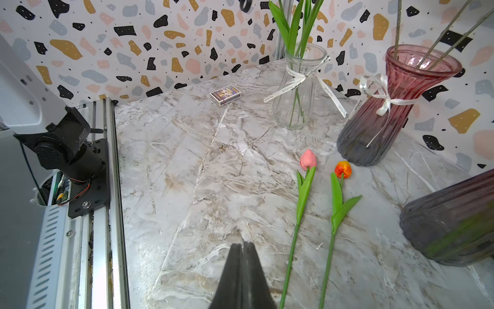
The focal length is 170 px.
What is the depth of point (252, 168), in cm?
41.2
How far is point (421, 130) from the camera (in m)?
0.47
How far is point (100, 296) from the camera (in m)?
0.27
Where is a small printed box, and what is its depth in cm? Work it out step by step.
Position in the image: (225, 95)
Edges: (213, 100), (238, 89)
Size in the image = √((238 − 213)² + (100 − 89)²) = 27 px
Actual size ≈ 9.4 cm
Distance = focal length × actual size / size in the image = 170 × 9.4 / 27 = 59.2 cm
